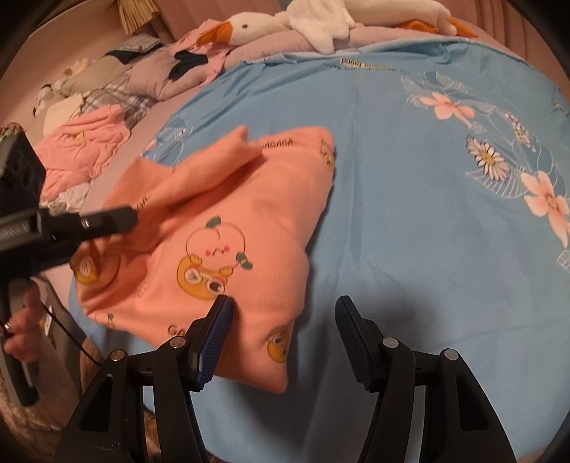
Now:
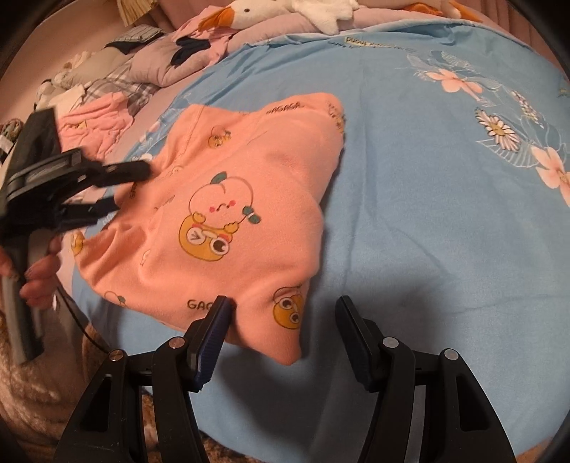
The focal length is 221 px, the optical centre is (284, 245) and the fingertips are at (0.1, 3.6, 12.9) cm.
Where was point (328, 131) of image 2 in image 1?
[318, 173]
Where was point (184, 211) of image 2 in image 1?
[182, 251]
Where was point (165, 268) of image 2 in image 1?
[163, 301]
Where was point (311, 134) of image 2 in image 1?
[301, 180]
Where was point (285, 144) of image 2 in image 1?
[276, 191]
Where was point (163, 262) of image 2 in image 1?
[161, 295]
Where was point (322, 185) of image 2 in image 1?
[309, 229]
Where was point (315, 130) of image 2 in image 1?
[305, 175]
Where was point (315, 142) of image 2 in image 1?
[304, 188]
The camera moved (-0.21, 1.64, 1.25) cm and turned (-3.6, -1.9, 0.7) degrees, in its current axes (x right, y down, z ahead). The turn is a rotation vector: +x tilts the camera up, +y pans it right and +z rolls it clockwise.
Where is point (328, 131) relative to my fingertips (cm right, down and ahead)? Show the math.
Match in image 1: (318, 173)
Lens distortion: too large to triangulate
Depth ≈ 14.1 cm
Right of the camera ≈ 3.2 cm
Down from the camera ≈ -8.2 cm
From the fingertips = (right, down, depth) - fingertips = (3.2, -8.2, 14.1) - (0.1, 3.6, 12.9) = (3.1, -11.8, 1.2) cm
Between the fingers? no
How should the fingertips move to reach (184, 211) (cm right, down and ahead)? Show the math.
Match in image 1: (182, 251)
Lens distortion: too large to triangulate
Depth ≈ 11.2 cm
Right of the camera ≈ -5.5 cm
Down from the camera ≈ -1.9 cm
From the fingertips = (right, down, depth) - fingertips = (-5.5, -1.9, 11.2) - (0.1, 3.6, 12.9) = (-5.6, -5.5, -1.7) cm
Between the fingers? no
